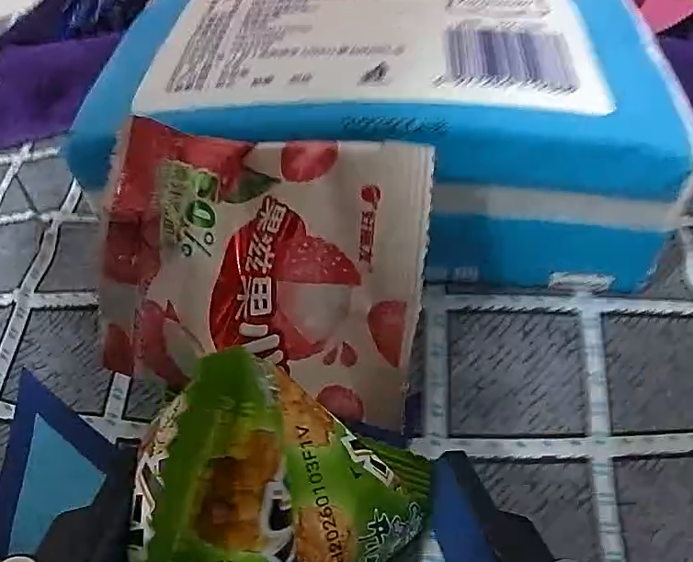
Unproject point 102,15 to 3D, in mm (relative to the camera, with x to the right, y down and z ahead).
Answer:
(-100, -114, 204)

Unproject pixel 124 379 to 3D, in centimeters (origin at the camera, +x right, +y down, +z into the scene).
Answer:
(-6.1, 2.7, 14.6)

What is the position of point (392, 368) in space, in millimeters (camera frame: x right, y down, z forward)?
(10, 19, 125)

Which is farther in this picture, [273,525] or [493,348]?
[493,348]

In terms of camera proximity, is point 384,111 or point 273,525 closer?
point 273,525

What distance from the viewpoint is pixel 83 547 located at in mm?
72

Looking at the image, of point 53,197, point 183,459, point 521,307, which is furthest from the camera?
point 53,197

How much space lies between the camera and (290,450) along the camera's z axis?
0.279ft

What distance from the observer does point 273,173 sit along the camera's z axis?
0.375ft

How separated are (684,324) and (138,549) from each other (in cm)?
14.8

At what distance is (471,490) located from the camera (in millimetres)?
95

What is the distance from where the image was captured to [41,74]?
0.671 feet

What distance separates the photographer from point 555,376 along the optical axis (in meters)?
0.137

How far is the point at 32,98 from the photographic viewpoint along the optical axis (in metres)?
0.212

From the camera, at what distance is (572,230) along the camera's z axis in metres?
0.131

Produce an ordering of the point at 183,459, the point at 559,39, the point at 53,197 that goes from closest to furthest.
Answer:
the point at 183,459, the point at 559,39, the point at 53,197

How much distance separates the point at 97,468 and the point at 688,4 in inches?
11.70

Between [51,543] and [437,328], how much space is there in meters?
0.105

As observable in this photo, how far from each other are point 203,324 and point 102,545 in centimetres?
5.5

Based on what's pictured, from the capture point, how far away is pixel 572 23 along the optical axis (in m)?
0.132

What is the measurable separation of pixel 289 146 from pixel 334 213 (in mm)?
17

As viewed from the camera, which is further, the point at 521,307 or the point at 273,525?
the point at 521,307

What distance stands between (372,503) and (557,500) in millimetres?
51
